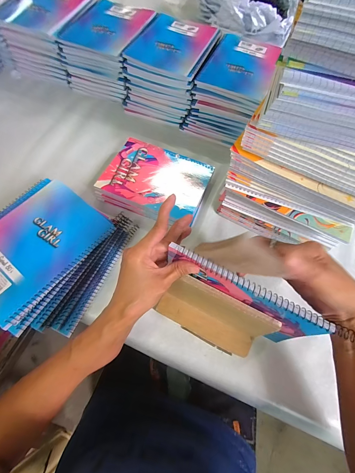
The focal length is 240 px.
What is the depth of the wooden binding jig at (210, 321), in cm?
34.5
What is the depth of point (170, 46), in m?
0.53
